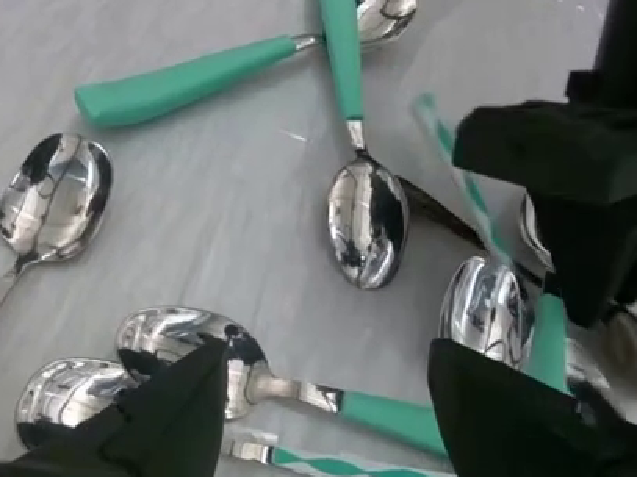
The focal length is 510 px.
Input: If the plain teal handle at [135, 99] slid straight away from the gripper, which way would it move across this image, right or left?
A. right
B. left
Output: B
Input: Turned upside down, would this picture show the plain teal handle on the gripper's left?
A. no
B. yes
Output: A
